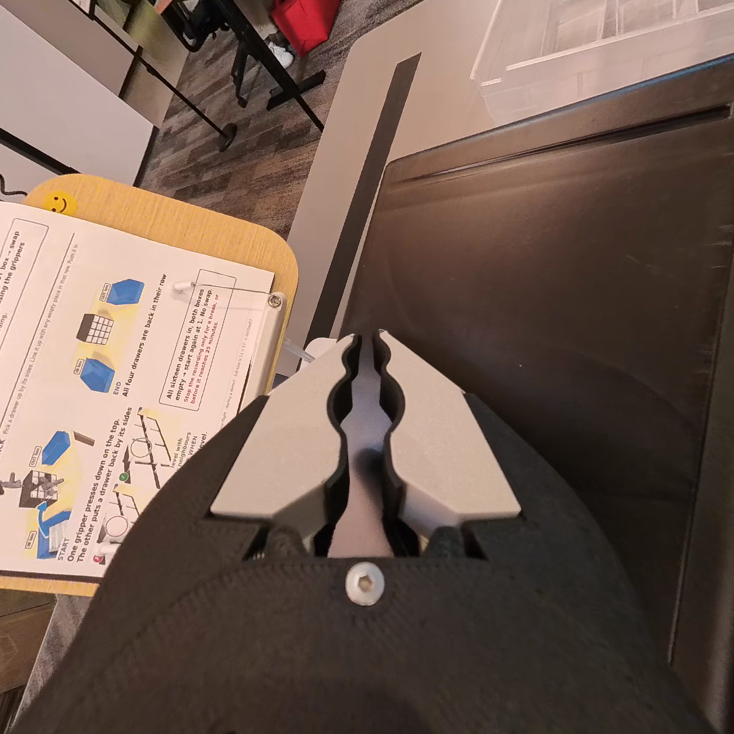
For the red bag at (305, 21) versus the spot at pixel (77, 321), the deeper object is the red bag at (305, 21).
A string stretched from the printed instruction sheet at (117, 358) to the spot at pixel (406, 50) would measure 66 cm.
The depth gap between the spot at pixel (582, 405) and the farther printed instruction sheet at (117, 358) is 16 cm.
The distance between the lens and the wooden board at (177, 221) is 29 cm.
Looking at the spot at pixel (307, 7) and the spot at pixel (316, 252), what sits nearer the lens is the spot at pixel (316, 252).
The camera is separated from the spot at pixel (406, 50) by 53 cm.
